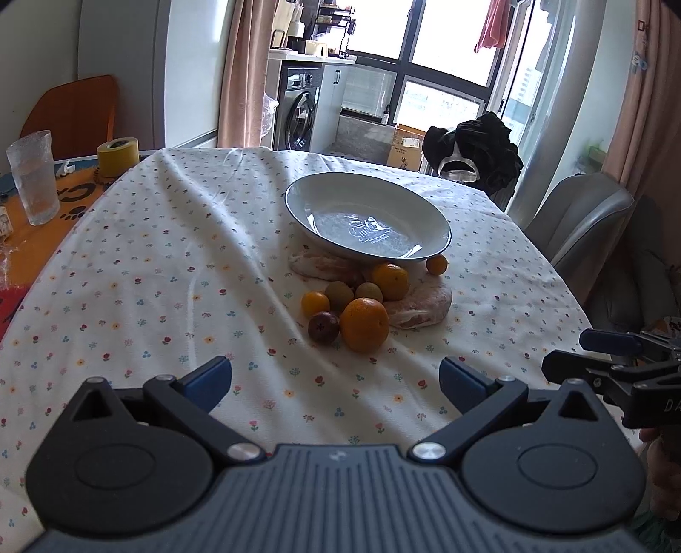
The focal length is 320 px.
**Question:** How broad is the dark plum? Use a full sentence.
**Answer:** In reality, the dark plum is 2.5 centimeters wide.

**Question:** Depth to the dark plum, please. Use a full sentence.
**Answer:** Measured from the camera, the dark plum is 24.7 centimeters away.

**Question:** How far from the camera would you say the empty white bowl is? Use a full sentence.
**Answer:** Relative to the camera, the empty white bowl sits at a depth of 41.9 centimeters.

